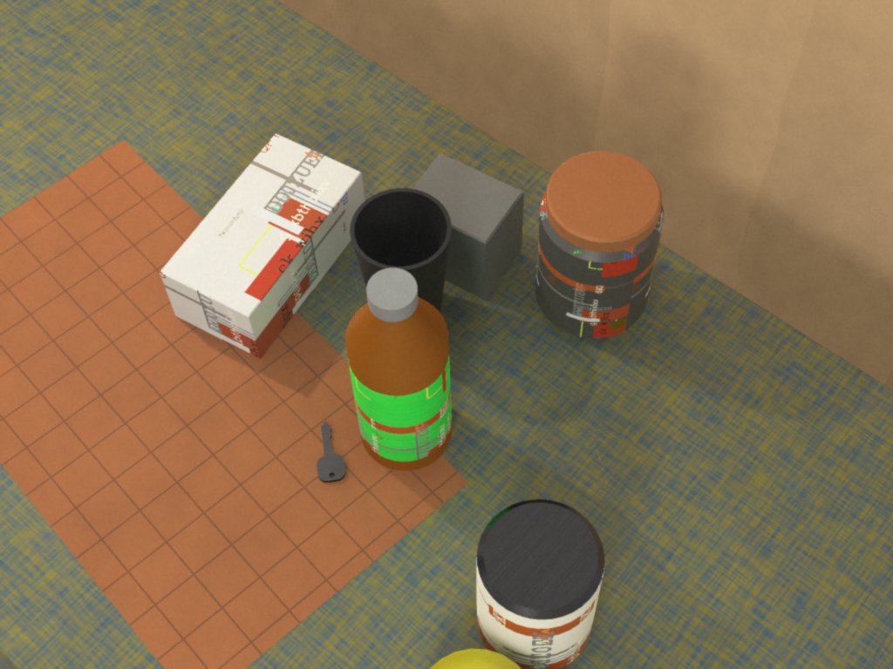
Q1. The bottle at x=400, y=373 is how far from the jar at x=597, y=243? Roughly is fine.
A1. 16 centimetres.

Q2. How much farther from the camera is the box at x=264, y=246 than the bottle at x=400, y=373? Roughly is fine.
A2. 14 centimetres.

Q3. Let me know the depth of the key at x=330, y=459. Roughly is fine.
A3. 91 centimetres.

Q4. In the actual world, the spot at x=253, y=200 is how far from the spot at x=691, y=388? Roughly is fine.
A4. 35 centimetres.

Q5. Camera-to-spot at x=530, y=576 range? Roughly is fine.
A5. 75 centimetres.

